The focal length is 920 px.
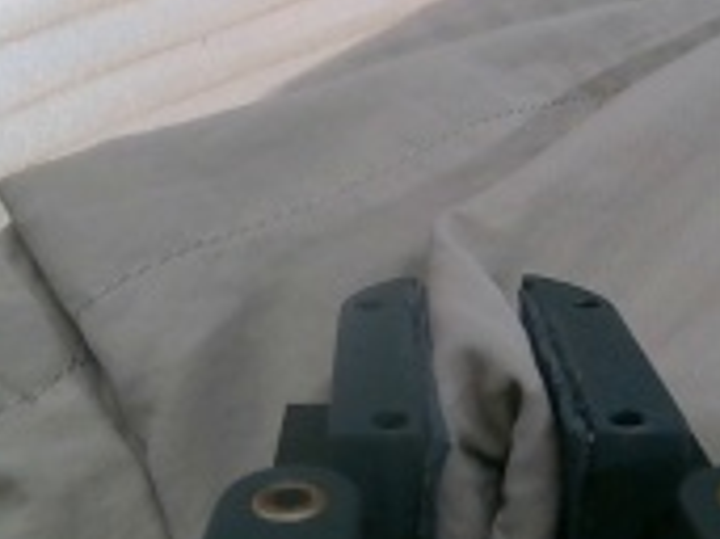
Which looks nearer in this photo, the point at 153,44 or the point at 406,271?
the point at 406,271

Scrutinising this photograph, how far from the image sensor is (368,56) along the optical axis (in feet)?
0.530

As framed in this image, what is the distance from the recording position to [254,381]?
0.327 feet

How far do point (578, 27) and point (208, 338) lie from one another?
10.9cm

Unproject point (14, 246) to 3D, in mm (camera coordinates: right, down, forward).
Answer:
(-37, -2, 100)

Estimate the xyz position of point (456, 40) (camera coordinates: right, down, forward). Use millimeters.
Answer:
(18, -42, 168)

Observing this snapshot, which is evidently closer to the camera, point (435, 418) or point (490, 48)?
point (435, 418)

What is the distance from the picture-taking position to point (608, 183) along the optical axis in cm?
15.0

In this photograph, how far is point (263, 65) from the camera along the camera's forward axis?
15.4cm

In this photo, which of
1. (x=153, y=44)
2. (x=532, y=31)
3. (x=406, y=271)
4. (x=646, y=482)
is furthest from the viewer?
(x=532, y=31)

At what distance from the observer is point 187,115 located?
0.452 feet

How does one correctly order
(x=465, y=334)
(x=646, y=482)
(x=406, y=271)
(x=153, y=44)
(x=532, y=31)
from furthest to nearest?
1. (x=532, y=31)
2. (x=153, y=44)
3. (x=406, y=271)
4. (x=465, y=334)
5. (x=646, y=482)

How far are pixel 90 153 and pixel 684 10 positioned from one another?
0.131m

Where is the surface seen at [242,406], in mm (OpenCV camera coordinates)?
(-12, 14, 96)

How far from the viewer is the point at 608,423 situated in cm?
7.6

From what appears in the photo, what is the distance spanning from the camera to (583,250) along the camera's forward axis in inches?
5.35

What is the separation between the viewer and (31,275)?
98 millimetres

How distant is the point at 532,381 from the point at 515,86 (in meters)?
0.083

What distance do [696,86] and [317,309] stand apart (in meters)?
0.103

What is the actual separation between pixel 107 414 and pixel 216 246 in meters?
0.027

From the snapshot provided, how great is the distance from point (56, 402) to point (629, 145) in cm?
10.9

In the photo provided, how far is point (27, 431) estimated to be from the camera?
0.089m

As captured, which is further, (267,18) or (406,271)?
(267,18)
